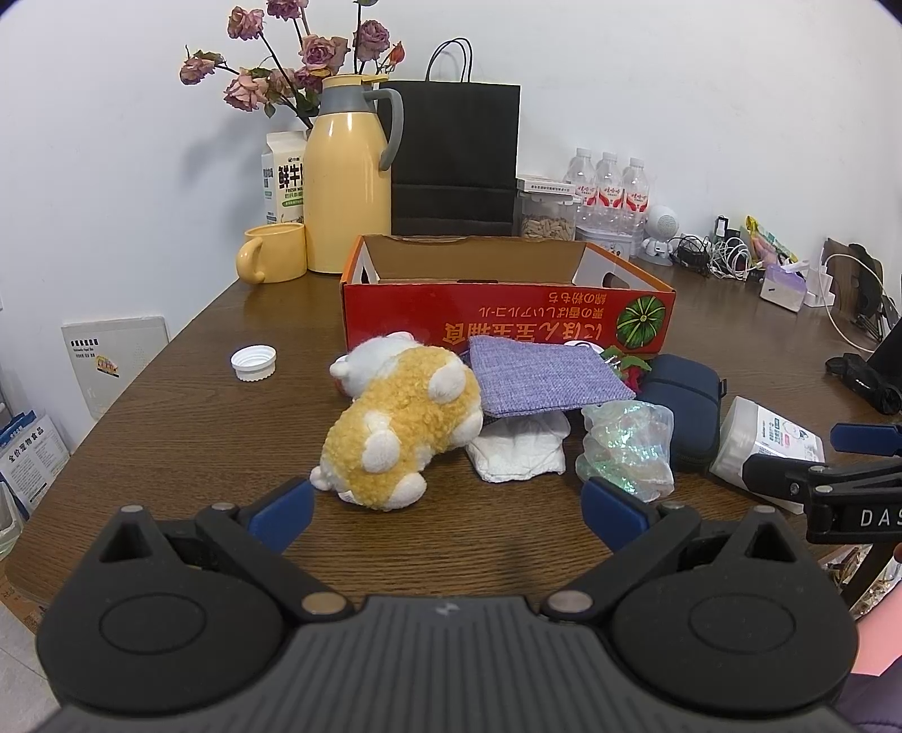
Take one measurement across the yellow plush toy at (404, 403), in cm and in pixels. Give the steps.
True size ≈ 9.4 cm
Edge pixels: (385, 510), (416, 342)
Size in the image = √((416 - 385)² + (510 - 342)²) = 171 px
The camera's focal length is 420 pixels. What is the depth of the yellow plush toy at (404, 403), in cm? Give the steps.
Depth = focal length × true size / size in the image = 420 × 9.4 / 171 = 23.1 cm
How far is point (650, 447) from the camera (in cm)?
20.5
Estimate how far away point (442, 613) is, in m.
0.057
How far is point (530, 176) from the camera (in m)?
0.736
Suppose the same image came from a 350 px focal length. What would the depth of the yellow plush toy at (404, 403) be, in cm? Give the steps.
Depth = focal length × true size / size in the image = 350 × 9.4 / 171 = 19.2 cm
